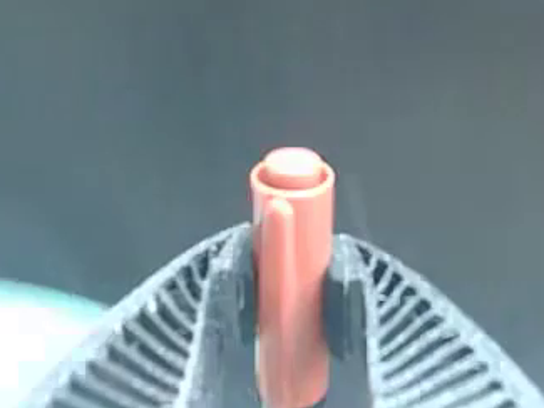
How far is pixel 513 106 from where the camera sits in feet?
1.145

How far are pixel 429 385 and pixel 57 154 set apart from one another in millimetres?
301

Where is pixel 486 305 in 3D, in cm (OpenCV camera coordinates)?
(8.8, 4.1, 31.2)

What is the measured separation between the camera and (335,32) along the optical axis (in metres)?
0.377

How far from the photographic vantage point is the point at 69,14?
40.0 centimetres

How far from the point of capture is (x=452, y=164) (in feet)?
1.115

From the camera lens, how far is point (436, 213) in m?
0.331

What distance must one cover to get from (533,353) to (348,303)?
206mm

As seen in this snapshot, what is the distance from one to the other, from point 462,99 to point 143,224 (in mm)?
160

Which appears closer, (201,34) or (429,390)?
(429,390)

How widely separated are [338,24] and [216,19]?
63 millimetres

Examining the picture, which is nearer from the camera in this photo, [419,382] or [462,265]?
[419,382]

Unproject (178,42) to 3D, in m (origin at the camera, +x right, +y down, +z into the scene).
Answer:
(-0.048, -0.082, 0.384)

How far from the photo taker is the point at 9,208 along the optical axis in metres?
0.360

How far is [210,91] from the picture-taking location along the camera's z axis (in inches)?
14.60

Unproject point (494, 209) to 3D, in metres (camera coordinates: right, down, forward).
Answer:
(0.097, 0.003, 0.328)

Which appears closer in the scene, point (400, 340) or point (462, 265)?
point (400, 340)

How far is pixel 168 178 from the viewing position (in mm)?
355

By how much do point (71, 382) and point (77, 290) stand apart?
25.1cm

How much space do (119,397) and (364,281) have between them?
0.138ft

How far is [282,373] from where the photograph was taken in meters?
0.137
